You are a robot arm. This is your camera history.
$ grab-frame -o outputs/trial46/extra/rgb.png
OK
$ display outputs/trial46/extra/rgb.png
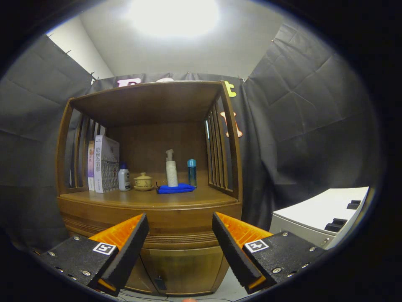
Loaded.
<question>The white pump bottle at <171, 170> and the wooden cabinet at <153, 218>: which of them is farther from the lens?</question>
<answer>The white pump bottle.</answer>
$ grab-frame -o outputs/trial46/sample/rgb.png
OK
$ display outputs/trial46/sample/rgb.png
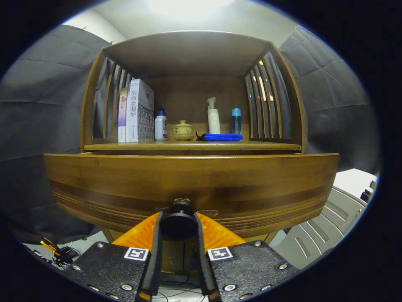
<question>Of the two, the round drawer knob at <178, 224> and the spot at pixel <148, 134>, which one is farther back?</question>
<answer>The spot at pixel <148, 134>.</answer>
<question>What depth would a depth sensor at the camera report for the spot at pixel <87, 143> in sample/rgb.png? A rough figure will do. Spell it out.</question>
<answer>Twenty-seven centimetres.</answer>
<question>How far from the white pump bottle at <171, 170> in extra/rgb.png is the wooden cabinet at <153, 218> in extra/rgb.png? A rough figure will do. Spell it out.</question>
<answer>Thirty-one centimetres.</answer>
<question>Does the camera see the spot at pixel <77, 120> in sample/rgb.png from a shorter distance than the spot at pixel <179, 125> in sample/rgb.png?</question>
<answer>No.</answer>
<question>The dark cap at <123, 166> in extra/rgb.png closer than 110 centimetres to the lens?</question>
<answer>Yes.</answer>
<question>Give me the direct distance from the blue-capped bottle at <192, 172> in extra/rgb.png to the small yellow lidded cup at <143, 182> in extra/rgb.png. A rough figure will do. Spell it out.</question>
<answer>Twenty-one centimetres.</answer>
